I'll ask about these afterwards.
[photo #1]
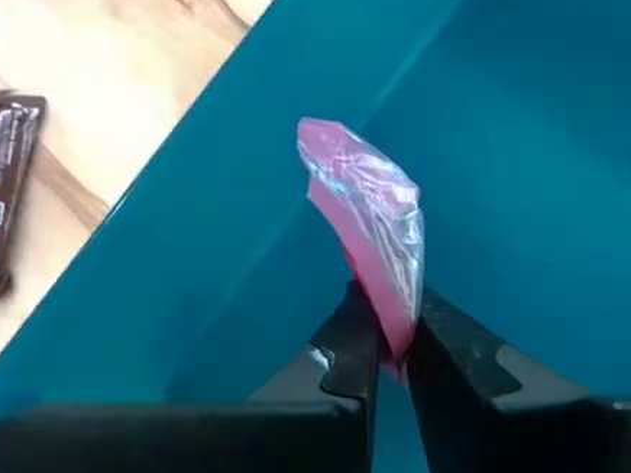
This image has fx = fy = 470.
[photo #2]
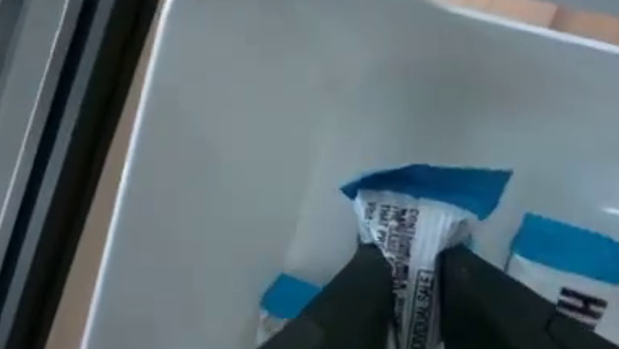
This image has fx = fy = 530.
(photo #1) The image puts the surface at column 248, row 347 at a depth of 17.5 cm.
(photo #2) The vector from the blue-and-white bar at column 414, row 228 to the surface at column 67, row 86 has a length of 15.4 cm.
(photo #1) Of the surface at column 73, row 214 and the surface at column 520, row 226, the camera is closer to the surface at column 520, row 226.
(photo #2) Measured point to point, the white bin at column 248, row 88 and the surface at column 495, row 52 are 6.0 cm apart.
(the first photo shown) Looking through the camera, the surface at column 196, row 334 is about 18.0 cm away.
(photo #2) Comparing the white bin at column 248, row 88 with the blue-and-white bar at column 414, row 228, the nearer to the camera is the blue-and-white bar.
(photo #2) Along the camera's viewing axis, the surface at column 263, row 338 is 16.3 cm out.
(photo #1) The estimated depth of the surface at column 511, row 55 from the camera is 16.0 cm.
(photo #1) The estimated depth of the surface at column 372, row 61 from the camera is 15.6 cm.
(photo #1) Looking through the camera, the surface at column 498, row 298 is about 15.1 cm away.
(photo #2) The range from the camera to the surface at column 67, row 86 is 19.9 cm.
